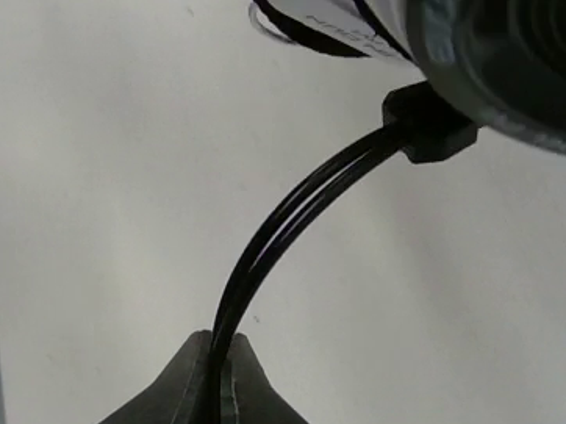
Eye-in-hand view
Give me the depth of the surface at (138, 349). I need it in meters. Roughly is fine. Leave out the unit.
0.42

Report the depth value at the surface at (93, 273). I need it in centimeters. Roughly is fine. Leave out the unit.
45

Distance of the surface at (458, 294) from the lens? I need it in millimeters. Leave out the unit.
433

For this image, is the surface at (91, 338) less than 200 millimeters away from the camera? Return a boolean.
false

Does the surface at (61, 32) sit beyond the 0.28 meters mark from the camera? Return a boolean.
true

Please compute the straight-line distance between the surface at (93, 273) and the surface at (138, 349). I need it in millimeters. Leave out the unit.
72

